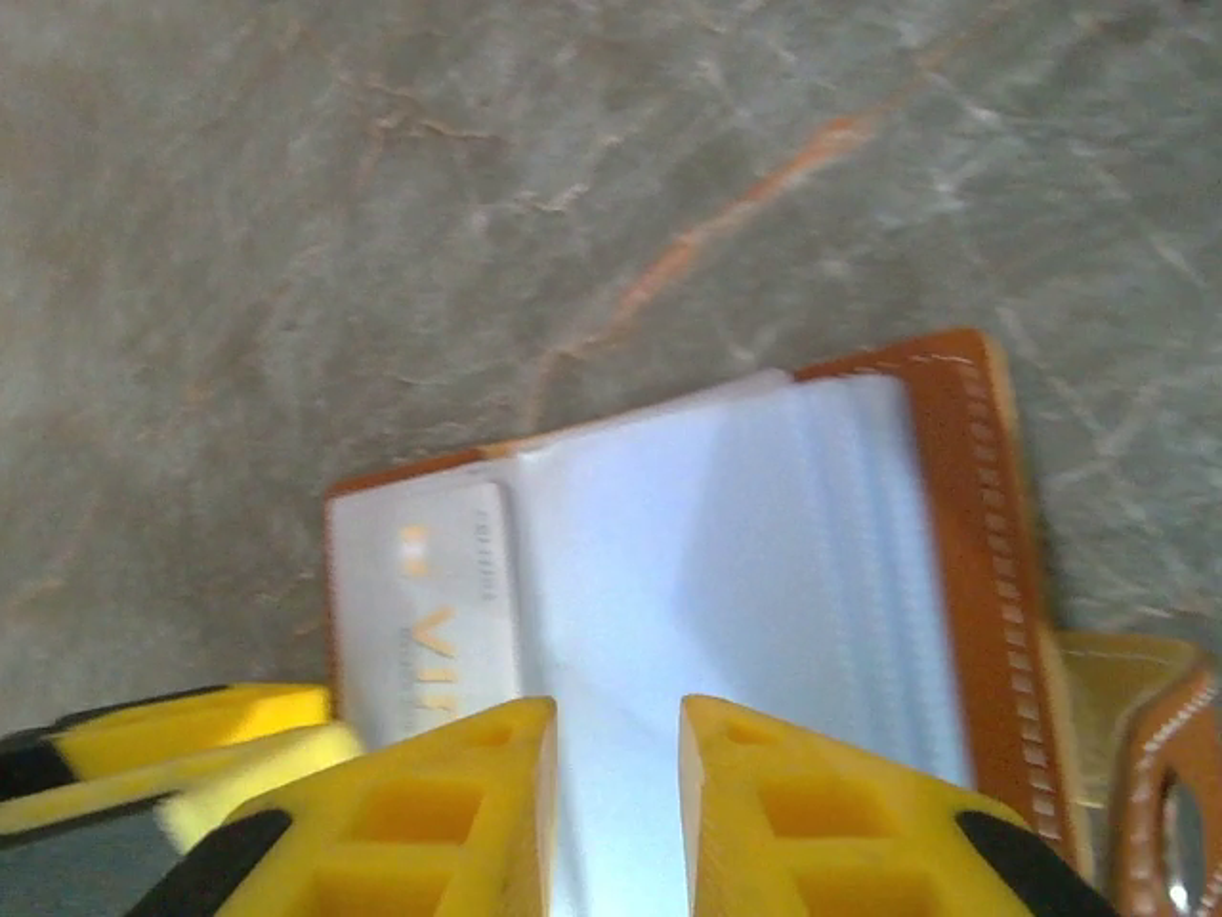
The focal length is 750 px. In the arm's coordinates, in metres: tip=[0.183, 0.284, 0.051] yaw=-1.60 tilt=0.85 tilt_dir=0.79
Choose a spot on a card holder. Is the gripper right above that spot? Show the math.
Card holder: at (974, 516)
Where the gripper would land: (738, 691)
Error right in the image ≈ 0.034 m
Error up in the image ≈ 0.026 m
Image right, in the arm's axes = (cos(yaw), sin(yaw)) = (cos(-1.60), sin(-1.60)) = (-0.029, -1.000)
Image up, in the arm's axes = (-sin(yaw), cos(yaw)) = (1.000, -0.029)
Move = error right · image right + error up · image up = 0.034 · (-0.029, -1.000) + 0.026 · (1.000, -0.029) = (0.025, -0.035) m
Goal = tip + move = (0.183, 0.284) + (0.025, -0.035) = (0.208, 0.249) m
Length of the move = √(0.025² + (-0.035)²) = 0.043 m
Lined up (within 0.02 m)? 0.043 ≥ 0.02, so no
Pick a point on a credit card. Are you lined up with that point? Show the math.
Credit card: at (430, 593)
Where the gripper would land: (738, 691)
Error right in the image ≈ -0.071 m
Error up in the image ≈ 0.010 m
Image right, in the arm's axes = (cos(yaw), sin(yaw)) = (cos(-1.60), sin(-1.60)) = (-0.029, -1.000)
Image up, in the arm's axes = (-sin(yaw), cos(yaw)) = (1.000, -0.029)
Move = error right · image right + error up · image up = -0.071 · (-0.029, -1.000) + 0.010 · (1.000, -0.029) = (0.012, 0.071) m
Goal = tip + move = (0.183, 0.284) + (0.012, 0.071) = (0.195, 0.355) m
Length of the move = √(0.012² + 0.071²) = 0.072 m
Lined up (within 0.02 m)? 0.072 ≥ 0.02, so no
